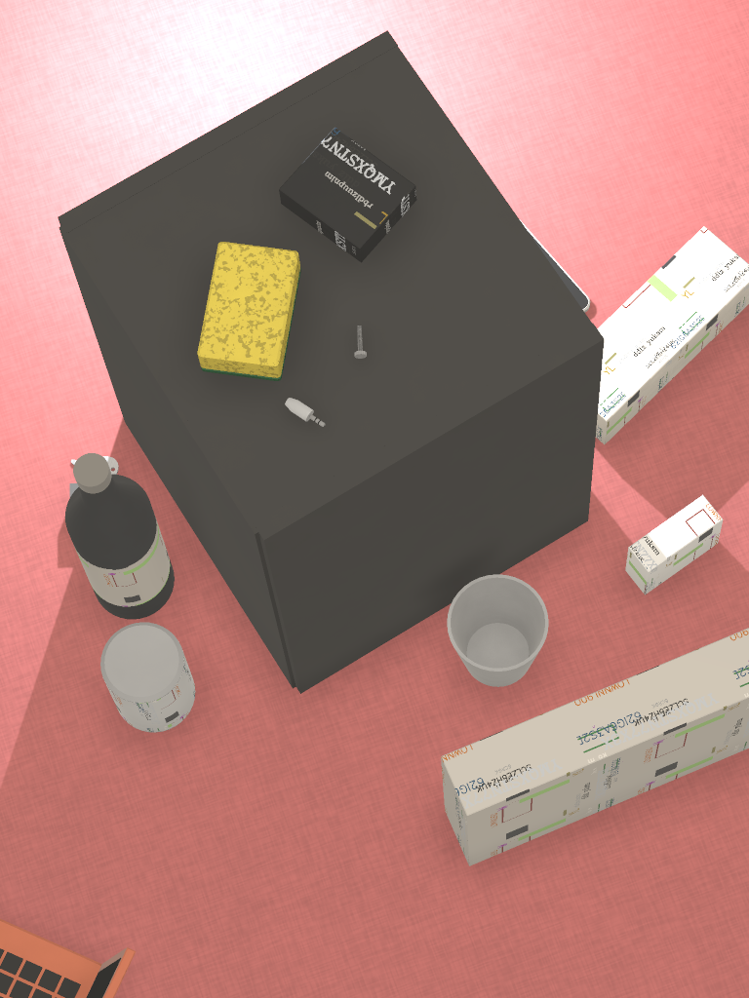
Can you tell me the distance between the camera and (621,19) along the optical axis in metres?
2.89

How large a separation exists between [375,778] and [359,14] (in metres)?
0.78

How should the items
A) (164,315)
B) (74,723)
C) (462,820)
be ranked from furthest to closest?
(74,723) → (462,820) → (164,315)

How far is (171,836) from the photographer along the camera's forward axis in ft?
8.63

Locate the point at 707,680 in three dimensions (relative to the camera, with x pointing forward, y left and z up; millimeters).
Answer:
(2453, -280, -153)

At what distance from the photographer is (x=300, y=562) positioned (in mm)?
2349

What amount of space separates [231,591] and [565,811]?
15.00 inches

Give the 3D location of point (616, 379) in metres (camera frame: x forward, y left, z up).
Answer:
(2.691, -0.224, 0.110)

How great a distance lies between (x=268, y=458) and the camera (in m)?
2.28

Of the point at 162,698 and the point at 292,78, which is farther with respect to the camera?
the point at 292,78

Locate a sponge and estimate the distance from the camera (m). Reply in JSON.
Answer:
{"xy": [249, 311], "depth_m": 2.281}

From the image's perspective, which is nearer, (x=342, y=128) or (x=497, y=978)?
(x=342, y=128)

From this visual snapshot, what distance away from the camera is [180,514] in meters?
2.73

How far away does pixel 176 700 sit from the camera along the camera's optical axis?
2598mm

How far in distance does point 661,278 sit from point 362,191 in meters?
0.49

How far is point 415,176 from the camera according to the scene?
2.35 metres

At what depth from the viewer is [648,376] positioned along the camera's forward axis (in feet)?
8.83

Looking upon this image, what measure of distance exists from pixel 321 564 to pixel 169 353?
0.721 feet

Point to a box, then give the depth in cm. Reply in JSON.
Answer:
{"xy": [673, 545], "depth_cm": 262.9}
